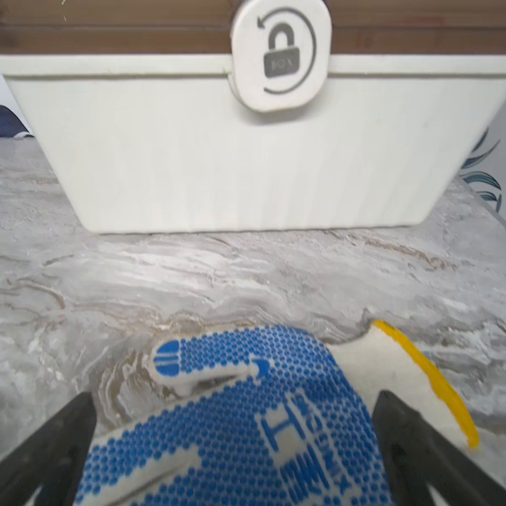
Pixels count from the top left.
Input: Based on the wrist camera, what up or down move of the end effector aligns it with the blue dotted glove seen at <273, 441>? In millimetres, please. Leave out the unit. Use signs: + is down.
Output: 59
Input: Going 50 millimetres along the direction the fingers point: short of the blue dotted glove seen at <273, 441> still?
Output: Nope.
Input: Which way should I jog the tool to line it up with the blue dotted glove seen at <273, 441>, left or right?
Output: right
